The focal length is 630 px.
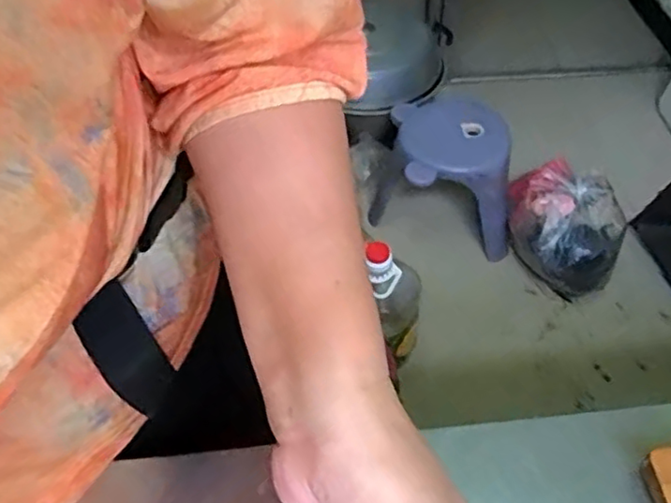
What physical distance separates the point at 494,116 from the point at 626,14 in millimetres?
859

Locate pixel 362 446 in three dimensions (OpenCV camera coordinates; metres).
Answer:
(0.010, 0.070, 0.226)

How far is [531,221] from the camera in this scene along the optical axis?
49.24 inches

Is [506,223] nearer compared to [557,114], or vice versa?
[506,223]

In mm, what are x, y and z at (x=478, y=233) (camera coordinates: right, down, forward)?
(317, -39, 1359)

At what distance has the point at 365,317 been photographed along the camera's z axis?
26.1 centimetres

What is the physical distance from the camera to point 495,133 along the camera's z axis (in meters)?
1.277

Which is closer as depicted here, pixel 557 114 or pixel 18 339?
pixel 18 339

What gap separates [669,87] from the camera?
1542mm

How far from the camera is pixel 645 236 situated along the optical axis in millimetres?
1345

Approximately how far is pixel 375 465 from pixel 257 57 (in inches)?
7.17

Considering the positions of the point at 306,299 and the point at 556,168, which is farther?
the point at 556,168

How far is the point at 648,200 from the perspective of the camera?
1478mm

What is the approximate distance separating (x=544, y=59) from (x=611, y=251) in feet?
3.076

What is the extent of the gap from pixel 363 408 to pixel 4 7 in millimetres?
168

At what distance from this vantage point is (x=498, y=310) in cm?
128.1

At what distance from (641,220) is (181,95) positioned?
51.55 inches

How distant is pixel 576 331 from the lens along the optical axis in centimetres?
127.0

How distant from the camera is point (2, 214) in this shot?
7.73 inches

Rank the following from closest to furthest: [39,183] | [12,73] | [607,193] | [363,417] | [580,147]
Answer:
1. [12,73]
2. [39,183]
3. [363,417]
4. [607,193]
5. [580,147]

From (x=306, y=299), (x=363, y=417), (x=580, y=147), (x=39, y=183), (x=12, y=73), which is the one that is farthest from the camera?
(x=580, y=147)

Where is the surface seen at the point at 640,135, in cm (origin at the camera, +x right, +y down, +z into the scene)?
(79.8, -30.4, 156.2)

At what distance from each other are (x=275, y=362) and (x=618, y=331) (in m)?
1.174
